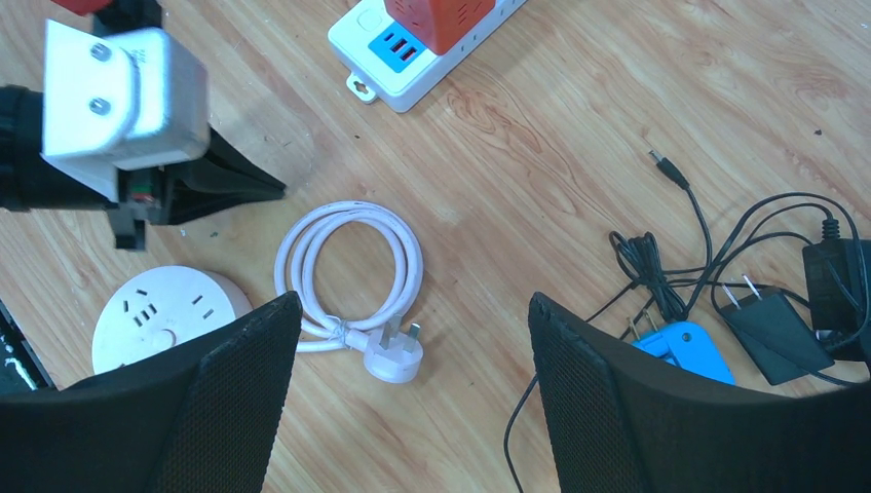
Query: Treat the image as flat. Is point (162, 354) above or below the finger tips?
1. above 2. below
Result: 2.
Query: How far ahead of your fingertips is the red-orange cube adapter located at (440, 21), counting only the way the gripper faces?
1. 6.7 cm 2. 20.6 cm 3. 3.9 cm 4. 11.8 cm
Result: 2.
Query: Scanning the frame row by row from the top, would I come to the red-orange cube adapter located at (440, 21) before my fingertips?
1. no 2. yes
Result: 2.
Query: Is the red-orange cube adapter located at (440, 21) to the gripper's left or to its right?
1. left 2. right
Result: 2.
